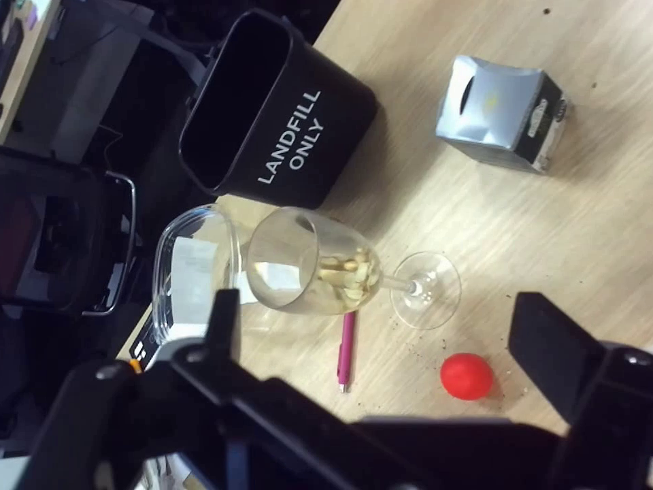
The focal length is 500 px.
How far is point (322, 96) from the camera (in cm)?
52.4
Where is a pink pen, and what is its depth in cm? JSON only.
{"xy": [345, 352], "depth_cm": 57.2}
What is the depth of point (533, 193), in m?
0.46
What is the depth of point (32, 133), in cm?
322.9
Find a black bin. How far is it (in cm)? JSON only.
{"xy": [284, 109], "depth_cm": 50.5}
